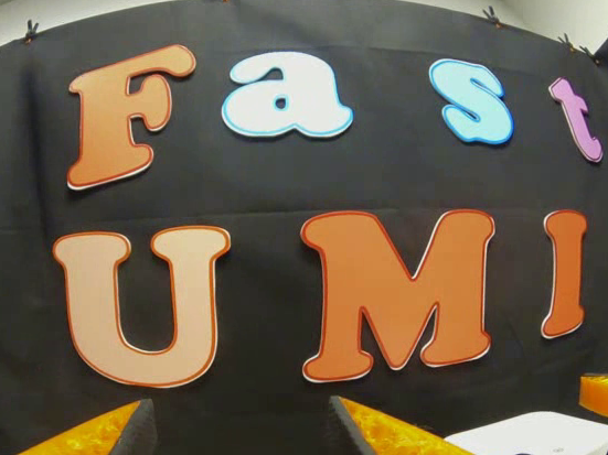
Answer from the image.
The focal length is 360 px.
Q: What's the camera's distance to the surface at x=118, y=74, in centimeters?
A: Roughly 61.8 cm.
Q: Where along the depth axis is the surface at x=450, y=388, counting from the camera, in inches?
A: It's 21.5 in away.
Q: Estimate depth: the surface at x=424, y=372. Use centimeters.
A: Close to 57.0 cm.
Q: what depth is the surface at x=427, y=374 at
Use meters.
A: That's 0.568 m.
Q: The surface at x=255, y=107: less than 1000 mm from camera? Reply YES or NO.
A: YES.
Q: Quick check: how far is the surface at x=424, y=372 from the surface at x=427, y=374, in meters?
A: Estimated: 0.007 m.
